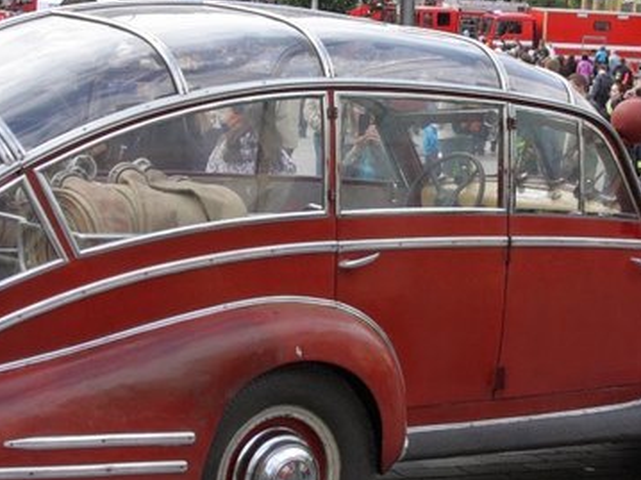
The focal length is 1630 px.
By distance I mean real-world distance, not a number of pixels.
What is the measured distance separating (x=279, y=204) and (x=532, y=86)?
146 centimetres

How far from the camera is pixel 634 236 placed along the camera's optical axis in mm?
7073

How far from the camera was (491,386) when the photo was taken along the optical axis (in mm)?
6562

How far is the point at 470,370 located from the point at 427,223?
2.03 ft

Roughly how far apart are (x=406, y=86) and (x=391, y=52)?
174mm

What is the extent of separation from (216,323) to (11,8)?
2153 inches

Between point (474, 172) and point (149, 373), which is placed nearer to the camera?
point (149, 373)

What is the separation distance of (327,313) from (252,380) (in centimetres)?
41

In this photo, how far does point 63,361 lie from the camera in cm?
543

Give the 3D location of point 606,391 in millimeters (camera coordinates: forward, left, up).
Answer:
(6964, -1220, -648)

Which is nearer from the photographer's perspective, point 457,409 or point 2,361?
point 2,361

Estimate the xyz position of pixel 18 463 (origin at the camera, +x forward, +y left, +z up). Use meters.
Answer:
(5.24, 0.97, -0.72)

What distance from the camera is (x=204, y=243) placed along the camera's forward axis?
19.0 feet

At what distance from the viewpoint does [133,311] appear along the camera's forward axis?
18.4ft

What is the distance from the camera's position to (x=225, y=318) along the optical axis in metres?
5.73

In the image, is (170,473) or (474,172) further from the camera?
(474,172)

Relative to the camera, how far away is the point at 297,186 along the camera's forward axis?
6111 mm

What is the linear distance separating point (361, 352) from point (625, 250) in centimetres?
167

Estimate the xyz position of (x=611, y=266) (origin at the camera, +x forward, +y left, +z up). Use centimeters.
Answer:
(694, -124, -11)

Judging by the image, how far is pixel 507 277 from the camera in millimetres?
6578

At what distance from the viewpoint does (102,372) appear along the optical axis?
5433 millimetres
